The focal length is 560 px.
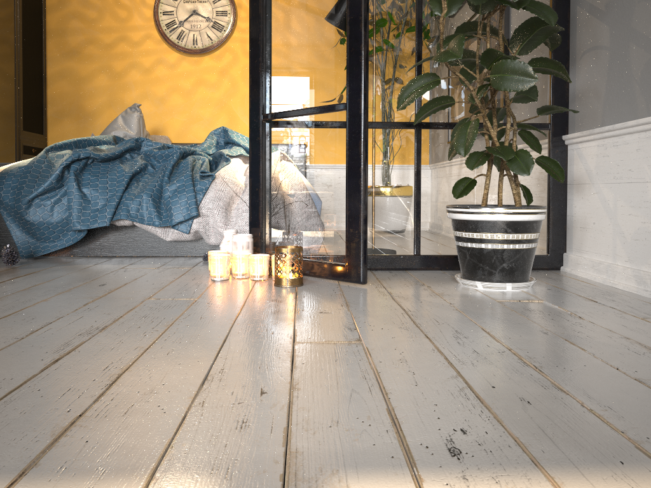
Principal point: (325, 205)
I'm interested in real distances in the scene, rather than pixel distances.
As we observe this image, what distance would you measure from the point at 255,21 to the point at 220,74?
2753mm

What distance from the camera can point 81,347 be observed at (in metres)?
1.23

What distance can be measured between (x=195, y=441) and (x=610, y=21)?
2131mm

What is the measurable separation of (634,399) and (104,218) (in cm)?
242

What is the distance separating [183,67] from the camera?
5036mm

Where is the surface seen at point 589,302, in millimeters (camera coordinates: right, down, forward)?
(826, 305, 1762)

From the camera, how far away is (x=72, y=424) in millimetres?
828

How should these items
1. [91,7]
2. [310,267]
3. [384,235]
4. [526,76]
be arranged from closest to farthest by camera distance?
[526,76] → [310,267] → [384,235] → [91,7]

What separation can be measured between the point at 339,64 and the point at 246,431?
1557 millimetres

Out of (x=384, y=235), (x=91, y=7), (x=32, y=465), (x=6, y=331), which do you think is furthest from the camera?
(x=91, y=7)

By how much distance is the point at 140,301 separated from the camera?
1748mm

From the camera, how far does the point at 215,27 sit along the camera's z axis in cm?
499

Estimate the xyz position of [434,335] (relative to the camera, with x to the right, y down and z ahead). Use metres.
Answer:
(0.26, 0.31, 1.34)

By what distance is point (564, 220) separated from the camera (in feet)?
8.17

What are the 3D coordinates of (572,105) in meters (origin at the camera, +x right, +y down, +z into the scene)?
(1.07, -0.44, 2.45)

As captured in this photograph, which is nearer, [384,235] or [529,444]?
[529,444]

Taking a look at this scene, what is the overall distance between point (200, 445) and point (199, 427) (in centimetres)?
6

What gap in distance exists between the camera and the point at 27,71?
15.2 ft

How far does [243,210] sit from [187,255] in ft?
1.38

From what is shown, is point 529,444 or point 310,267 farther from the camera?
point 310,267

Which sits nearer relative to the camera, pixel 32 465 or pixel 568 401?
pixel 32 465

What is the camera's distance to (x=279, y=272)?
6.63ft

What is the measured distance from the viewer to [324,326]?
143 centimetres
